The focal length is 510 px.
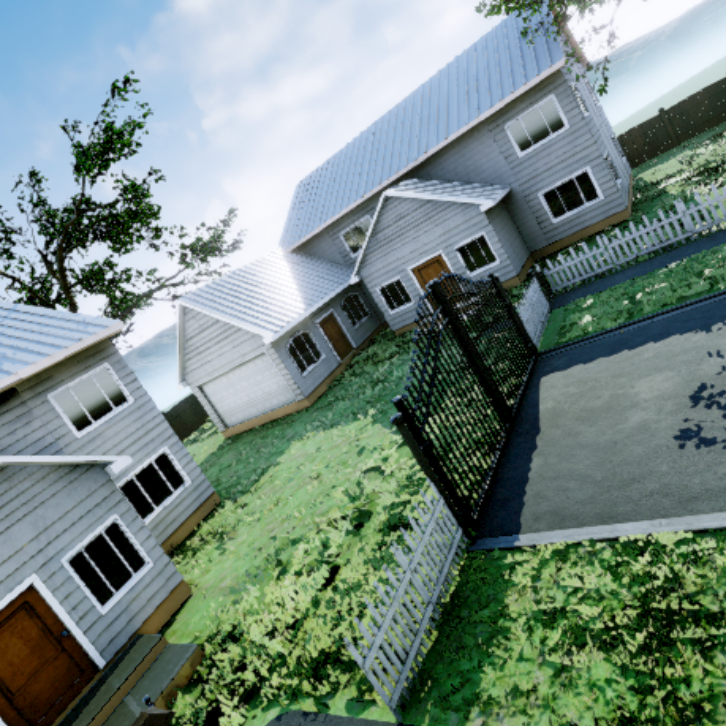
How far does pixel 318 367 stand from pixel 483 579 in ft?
50.2

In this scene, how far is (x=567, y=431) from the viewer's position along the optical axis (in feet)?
31.8

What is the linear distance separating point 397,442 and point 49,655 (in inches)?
333

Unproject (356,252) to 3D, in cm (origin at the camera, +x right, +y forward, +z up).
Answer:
(-42, 2580, 565)

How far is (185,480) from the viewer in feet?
49.4

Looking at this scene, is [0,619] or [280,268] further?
[280,268]

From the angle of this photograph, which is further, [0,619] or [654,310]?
[654,310]

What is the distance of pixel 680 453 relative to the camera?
7.64 meters

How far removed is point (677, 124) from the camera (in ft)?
94.9

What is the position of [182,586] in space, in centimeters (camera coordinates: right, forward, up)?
(-402, 1093, -492)

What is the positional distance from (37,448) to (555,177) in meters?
20.3

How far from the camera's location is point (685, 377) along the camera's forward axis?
30.4 ft

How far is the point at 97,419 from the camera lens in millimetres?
13565

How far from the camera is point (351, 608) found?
27.0 ft

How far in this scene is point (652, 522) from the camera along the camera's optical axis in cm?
679

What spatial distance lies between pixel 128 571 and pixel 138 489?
13.3 feet

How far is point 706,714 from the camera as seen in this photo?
450 centimetres

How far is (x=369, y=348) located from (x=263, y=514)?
38.7 feet

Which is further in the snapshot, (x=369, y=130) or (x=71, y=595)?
(x=369, y=130)

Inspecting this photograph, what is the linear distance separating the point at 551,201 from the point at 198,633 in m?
19.7

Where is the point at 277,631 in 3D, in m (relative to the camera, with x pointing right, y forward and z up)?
(-1.50, 8.66, -4.63)

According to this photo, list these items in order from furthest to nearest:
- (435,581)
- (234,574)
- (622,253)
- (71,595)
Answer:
(622,253)
(234,574)
(71,595)
(435,581)

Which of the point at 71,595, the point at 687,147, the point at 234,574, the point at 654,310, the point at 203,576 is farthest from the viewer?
the point at 687,147
